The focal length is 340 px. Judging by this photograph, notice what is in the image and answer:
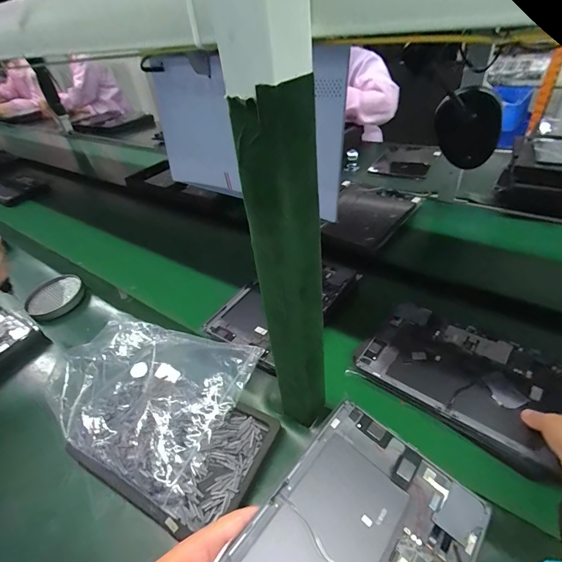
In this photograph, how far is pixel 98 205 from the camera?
47.16 inches

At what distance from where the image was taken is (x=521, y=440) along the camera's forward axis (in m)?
0.39

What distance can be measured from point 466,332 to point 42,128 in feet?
6.83

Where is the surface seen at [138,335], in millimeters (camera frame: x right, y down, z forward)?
(-247, 94, 586)

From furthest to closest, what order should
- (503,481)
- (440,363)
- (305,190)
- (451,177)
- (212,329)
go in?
(451,177)
(212,329)
(440,363)
(503,481)
(305,190)

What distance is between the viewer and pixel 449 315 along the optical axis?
21.14 inches

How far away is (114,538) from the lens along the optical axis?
0.37 meters

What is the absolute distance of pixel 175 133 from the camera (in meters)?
0.82

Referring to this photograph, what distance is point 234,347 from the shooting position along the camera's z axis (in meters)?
0.53

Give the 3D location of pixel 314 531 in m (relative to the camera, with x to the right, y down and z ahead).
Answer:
(0.031, 0.228, 0.308)

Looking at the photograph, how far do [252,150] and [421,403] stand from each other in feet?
1.25

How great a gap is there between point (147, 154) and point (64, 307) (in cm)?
93.6

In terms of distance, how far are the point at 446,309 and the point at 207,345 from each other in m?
0.39

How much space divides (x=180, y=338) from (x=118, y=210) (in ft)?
2.73

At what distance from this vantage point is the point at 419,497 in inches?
13.07

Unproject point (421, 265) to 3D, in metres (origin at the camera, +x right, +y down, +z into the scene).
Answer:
(0.320, -0.035, 0.778)

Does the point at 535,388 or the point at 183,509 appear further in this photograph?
the point at 535,388

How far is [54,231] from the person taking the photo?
1.13m

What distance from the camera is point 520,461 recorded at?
375 millimetres

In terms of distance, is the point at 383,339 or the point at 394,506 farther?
the point at 383,339

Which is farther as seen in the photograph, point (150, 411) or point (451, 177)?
point (451, 177)

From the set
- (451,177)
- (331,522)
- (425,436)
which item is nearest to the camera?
(331,522)

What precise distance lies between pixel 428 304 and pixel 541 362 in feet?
0.54
